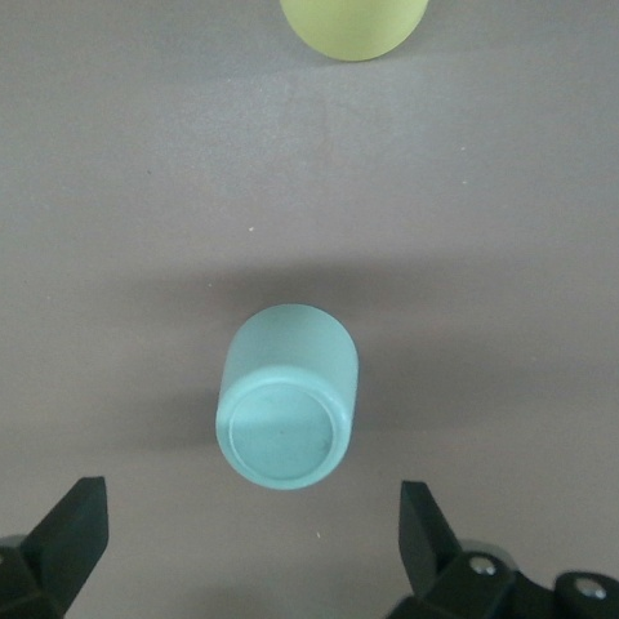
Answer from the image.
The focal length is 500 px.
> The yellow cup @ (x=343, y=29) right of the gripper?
yes
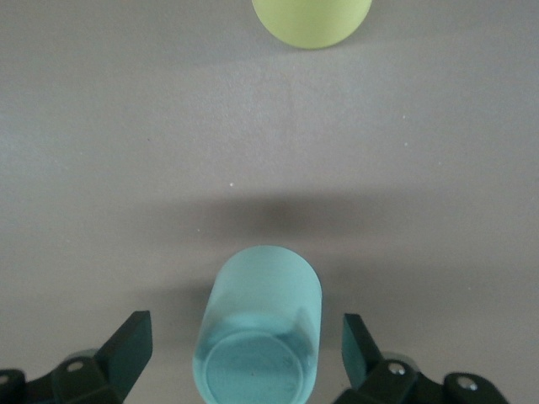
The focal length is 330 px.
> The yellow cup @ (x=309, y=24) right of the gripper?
yes
